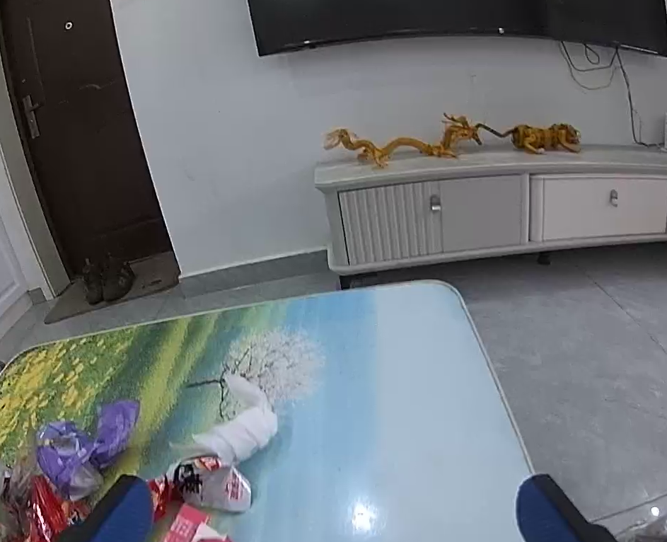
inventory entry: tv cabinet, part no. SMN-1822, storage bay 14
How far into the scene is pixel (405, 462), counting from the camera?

24.9 cm

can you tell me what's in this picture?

a room with a table printed with a tree and flowers, some wrappers and crumpled tissue on it, and a low cabinet holding two golden animal figures behind it.

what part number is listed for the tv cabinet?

the part number listed is SMN-1822.

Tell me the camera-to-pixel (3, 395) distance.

40.5 cm

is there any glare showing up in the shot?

yes, a bright spot on the tabletop

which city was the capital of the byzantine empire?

it was constantinople, now called istanbul.

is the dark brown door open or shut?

shut

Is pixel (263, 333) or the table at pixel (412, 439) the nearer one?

the table at pixel (412, 439)

